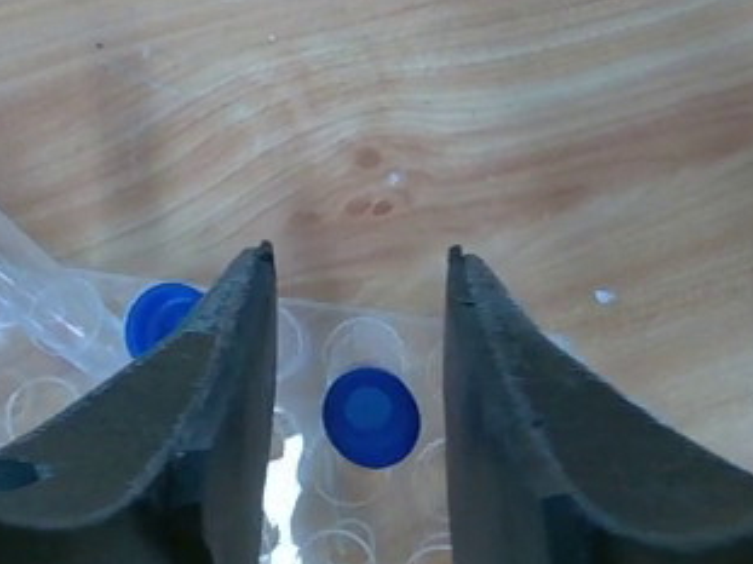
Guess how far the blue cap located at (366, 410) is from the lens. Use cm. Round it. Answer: Close to 13 cm.
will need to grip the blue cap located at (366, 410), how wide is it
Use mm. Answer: I'd say 13 mm.
